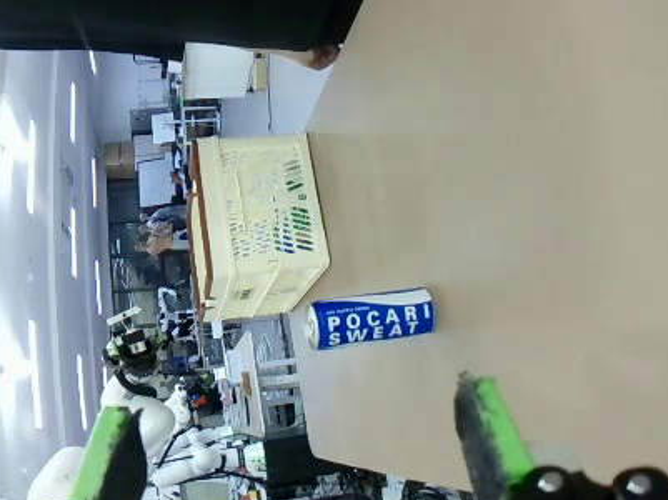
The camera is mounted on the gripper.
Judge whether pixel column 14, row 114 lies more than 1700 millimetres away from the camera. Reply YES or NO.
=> YES
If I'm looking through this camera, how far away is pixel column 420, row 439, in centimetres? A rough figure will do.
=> 64 centimetres from the camera.
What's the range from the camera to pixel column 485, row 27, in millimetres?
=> About 469 millimetres.
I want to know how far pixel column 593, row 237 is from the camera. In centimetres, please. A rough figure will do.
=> I'd estimate 36 centimetres.
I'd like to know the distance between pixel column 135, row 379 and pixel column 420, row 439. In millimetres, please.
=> 832 millimetres
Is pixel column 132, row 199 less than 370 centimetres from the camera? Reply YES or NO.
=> NO
